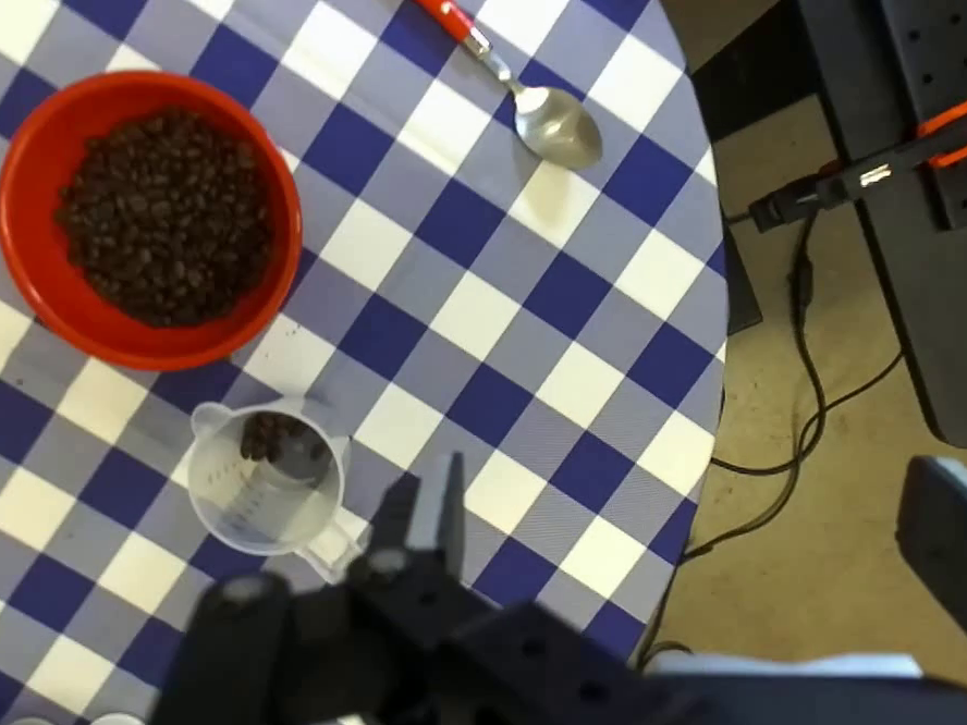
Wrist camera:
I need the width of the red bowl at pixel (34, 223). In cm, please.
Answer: Something like 15.8 cm.
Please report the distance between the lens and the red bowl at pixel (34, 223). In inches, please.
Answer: I'd say 17.5 in.
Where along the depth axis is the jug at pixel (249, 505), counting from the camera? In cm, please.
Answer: Looks like 49.7 cm.
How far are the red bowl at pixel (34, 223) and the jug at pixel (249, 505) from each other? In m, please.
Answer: I'd say 0.200 m.
